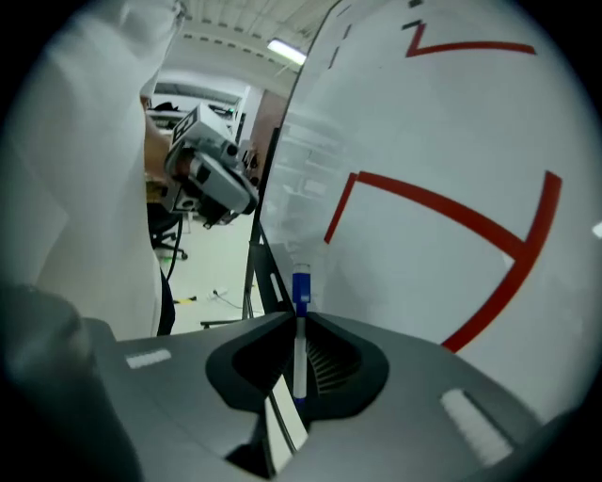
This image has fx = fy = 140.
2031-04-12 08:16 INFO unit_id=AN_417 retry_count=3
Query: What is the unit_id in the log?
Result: AN_417
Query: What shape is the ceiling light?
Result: The ceiling light is a long, narrow rectangle.
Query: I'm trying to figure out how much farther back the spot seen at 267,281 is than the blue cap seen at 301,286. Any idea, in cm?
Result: About 15.0 centimeters further away.
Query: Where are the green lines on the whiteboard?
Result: The lines on the whiteboard are red, not green.
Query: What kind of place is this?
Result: It looks like an indoor lab or workroom with a large whiteboard.
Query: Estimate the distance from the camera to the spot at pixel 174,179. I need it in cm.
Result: It's roughly 14.8 centimeters from the lens.
